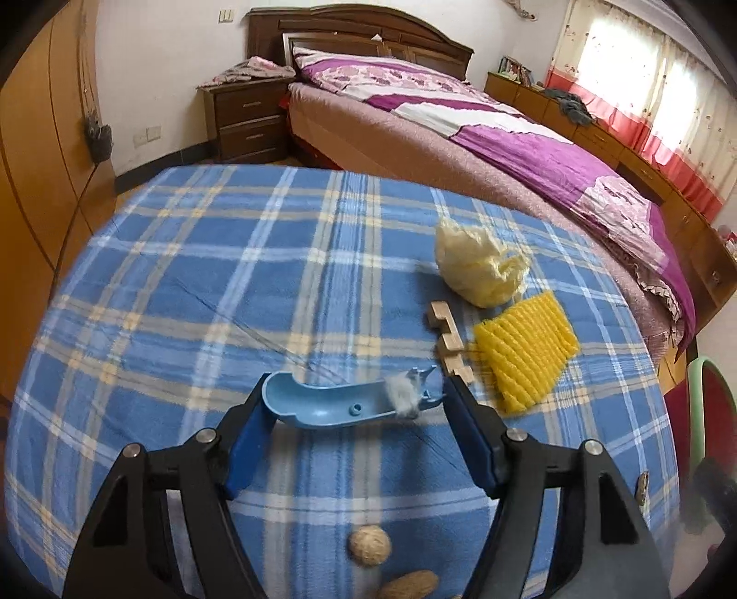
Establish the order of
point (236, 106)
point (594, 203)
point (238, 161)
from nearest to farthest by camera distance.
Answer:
point (594, 203), point (236, 106), point (238, 161)

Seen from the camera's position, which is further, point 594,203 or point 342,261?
point 594,203

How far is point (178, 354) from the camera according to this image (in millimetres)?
130

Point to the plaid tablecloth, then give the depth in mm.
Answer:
[231,285], 164 mm

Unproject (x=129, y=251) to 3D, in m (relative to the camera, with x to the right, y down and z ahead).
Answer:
(-0.192, -0.043, 0.168)

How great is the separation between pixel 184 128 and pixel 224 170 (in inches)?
62.29

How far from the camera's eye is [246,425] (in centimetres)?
7.9

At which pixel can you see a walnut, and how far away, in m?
(370, 547), 0.083 m

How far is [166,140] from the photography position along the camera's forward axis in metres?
1.155

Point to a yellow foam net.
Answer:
(525, 350)

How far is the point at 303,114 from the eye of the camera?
1.142 m

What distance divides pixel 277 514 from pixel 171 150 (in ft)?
6.224

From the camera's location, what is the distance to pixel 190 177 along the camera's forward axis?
242 mm

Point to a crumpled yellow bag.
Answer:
(474, 268)

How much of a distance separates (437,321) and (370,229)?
97 millimetres

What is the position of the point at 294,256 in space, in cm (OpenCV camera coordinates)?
(-4.9, -3.3, 18.7)

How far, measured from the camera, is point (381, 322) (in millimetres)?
165

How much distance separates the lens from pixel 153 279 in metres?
0.157

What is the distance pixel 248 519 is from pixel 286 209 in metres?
0.217

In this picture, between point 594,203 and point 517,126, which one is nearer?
point 594,203

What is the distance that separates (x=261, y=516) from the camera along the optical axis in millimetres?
91

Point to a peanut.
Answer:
(410,584)
